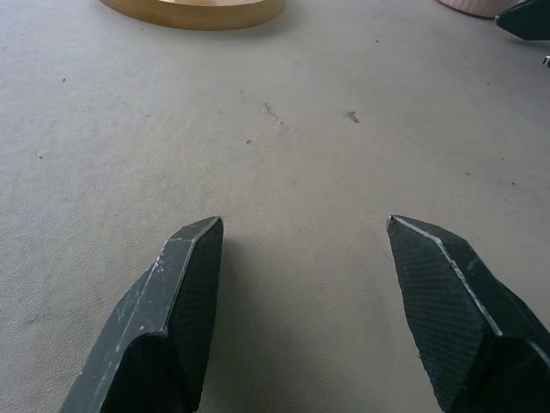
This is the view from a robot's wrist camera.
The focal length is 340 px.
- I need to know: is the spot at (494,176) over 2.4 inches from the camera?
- Yes.
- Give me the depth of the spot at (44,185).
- Seen from the camera, the spot at (44,185) lies at a depth of 4.3 inches.
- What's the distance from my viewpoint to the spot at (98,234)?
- The spot at (98,234) is at a depth of 4.0 inches.
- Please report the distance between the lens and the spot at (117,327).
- The estimated depth of the spot at (117,327) from the camera is 2.4 inches.
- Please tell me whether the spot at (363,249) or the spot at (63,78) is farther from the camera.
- Ranking the spot at (363,249) and the spot at (63,78) by depth, the farther comes out as the spot at (63,78).
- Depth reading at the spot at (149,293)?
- The z-distance from the camera to the spot at (149,293) is 2.6 inches.
